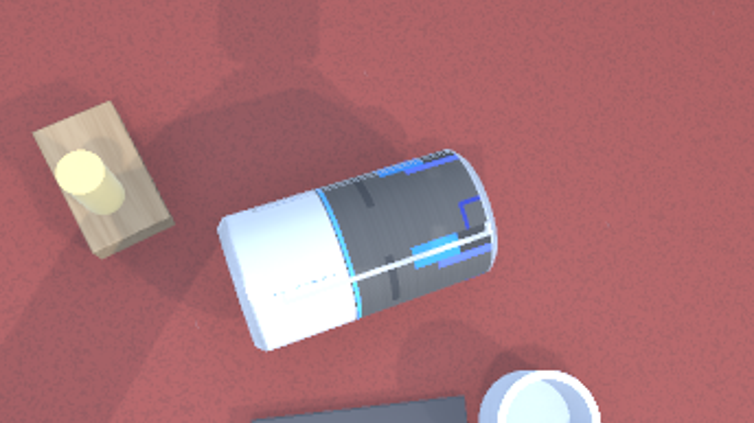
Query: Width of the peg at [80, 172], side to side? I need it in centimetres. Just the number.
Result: 1.9
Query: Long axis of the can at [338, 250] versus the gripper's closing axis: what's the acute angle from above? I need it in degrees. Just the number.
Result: 20
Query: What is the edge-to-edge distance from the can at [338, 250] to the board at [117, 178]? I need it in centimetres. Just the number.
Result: 2.7
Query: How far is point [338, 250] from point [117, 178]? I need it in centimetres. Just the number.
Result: 12.1
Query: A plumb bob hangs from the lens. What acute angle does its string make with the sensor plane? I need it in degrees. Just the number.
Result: 76
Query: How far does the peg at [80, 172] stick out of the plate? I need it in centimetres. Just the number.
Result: 4.2
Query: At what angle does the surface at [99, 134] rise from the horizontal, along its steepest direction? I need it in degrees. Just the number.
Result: 0
